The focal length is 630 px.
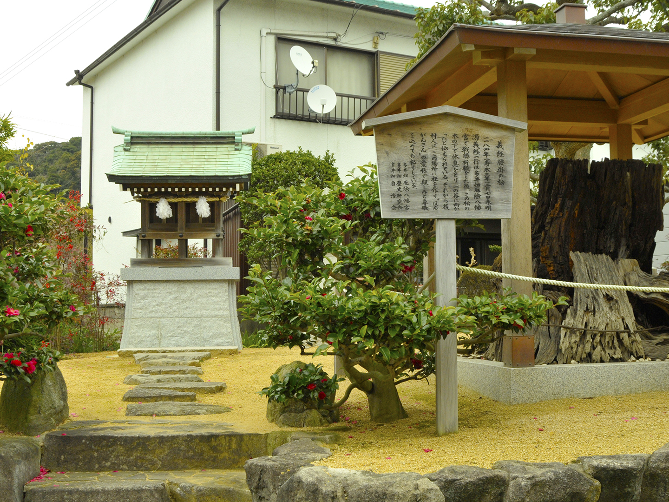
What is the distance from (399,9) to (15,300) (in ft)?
48.3

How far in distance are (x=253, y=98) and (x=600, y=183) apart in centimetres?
980

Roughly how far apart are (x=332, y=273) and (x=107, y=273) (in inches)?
485

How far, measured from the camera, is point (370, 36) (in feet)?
54.2

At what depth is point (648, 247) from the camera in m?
7.16

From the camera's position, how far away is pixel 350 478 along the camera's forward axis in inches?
141

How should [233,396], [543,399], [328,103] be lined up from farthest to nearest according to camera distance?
[328,103] > [233,396] > [543,399]

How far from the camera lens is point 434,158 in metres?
4.76

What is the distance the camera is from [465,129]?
4.82 metres

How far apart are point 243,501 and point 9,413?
218cm

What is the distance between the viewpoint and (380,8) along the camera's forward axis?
636 inches

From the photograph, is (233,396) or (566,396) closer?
(566,396)

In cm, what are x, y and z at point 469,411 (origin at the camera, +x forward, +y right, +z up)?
(531, 113, -135)

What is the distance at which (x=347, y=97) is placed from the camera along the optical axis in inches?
636

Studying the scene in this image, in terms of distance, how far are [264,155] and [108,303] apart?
5123 millimetres

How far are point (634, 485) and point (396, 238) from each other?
2.31m

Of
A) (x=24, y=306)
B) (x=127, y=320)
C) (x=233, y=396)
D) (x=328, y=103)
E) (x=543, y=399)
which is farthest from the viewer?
(x=328, y=103)

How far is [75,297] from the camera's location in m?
5.18

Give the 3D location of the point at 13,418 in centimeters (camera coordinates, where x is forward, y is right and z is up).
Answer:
(500, -255, -133)

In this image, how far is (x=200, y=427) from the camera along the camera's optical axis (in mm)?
5164

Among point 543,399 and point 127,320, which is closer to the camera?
point 543,399

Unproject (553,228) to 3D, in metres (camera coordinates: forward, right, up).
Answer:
(6.87, 2.38, 0.25)

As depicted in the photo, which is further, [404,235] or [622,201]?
[622,201]
